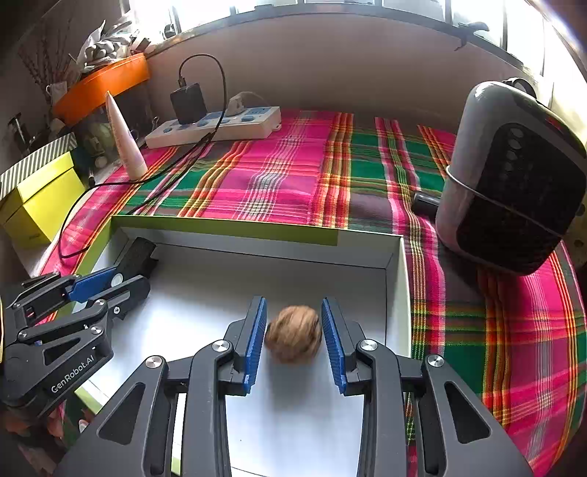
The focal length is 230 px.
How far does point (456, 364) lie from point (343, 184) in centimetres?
17.7

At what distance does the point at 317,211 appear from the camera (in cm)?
18.2

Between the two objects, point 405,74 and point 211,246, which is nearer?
point 211,246

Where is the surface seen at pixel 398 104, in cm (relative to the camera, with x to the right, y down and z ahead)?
(19.9, -26.3, 32.5)

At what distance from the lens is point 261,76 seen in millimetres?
347

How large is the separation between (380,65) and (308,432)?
1.584ft

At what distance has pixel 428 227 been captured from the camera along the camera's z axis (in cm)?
16.3

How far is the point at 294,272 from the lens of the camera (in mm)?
148

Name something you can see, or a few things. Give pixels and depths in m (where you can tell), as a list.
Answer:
- brown walnut (294,334): 0.101 m
- grey-and-black appliance (514,184)

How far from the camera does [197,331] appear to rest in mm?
128

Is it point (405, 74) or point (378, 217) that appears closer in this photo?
point (378, 217)

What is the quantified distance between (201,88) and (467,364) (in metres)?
0.592

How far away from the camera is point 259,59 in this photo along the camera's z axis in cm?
32.1

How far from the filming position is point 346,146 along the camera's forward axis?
10.00 inches

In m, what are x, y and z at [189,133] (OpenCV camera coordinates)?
(-0.162, -0.179, 0.300)

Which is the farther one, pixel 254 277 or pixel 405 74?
pixel 405 74

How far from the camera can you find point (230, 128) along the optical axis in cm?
28.0

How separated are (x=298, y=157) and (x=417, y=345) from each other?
0.217m
